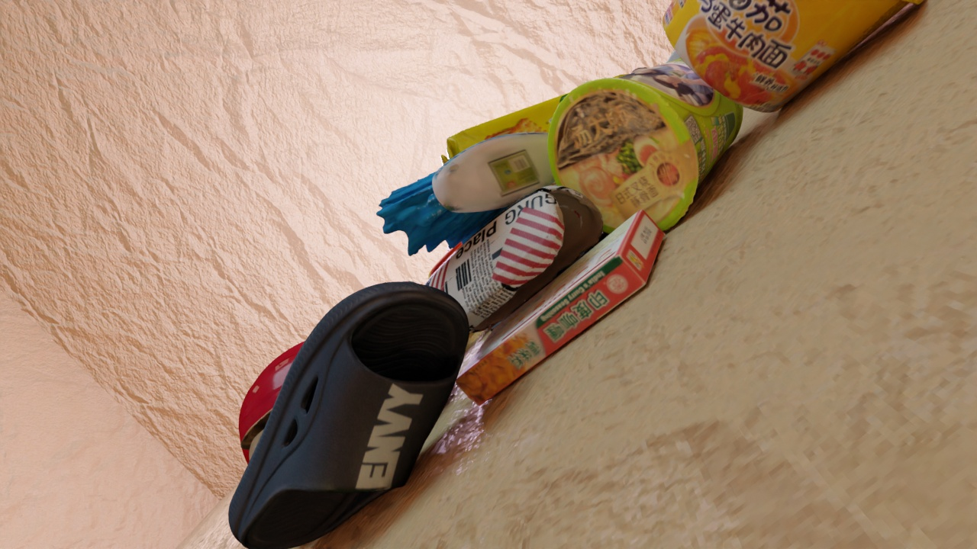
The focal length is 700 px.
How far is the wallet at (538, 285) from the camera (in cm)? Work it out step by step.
Opposite edges: (484, 327), (587, 240)
Real size ≈ 11.7 cm
Size in the image = √((587 − 484)² + (327 − 240)²) = 135 px
Depth = focal length × real size ÷ size in the image = 700 × 11.7 ÷ 135 = 60.7 cm
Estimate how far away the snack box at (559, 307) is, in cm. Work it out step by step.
Opposite edges: (463, 391), (662, 231)
Real size ≈ 17.1 cm
Size in the image = √((662 − 463)² + (391 − 231)²) = 255 px
Depth = focal length × real size ÷ size in the image = 700 × 17.1 ÷ 255 = 46.9 cm
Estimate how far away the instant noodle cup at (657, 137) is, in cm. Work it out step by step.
Opposite edges: (548, 132), (738, 132)
Real size ≈ 13.7 cm
Size in the image = 738 − 548 = 190 px
Depth = focal length × real size ÷ size in the image = 700 × 13.7 ÷ 190 = 50.5 cm
